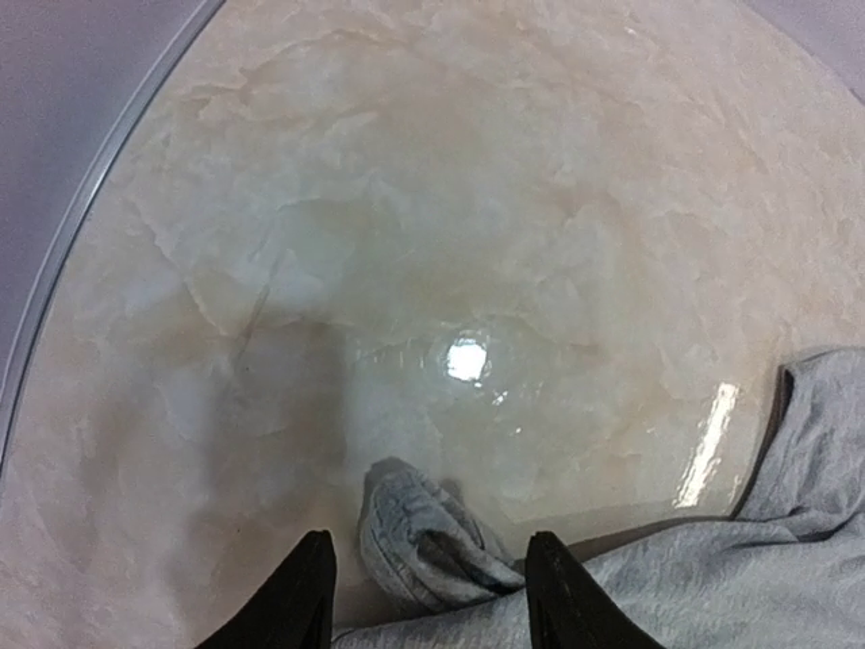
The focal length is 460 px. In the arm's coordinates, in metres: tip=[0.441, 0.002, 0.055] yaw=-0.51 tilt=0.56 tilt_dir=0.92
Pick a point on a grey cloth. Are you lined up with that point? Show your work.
Grey cloth: at (773, 575)
Going straight down, the gripper lands at: (418, 506)
Offset right in the picture ≈ 0.136 m
Offset up in the picture ≈ -0.043 m
Picture right, in the arm's axes = (cos(yaw), sin(yaw)) = (cos(-0.51), sin(-0.51)) = (0.873, -0.488)
Picture up, in the arm's axes = (-sin(yaw), cos(yaw)) = (0.488, 0.873)
Move = offset right × picture right + offset up × picture up = 0.136 × (0.873, -0.488) + (-0.043) × (0.488, 0.873) = (0.098, -0.104) m
Target = tip + move = (0.441, 0.002) + (0.098, -0.104) = (0.539, -0.102) m
Length of the move = √(0.098² + (-0.104)²) = 0.143 m
Lined up (within 0.02 m)? 0.143 ≥ 0.02, so no
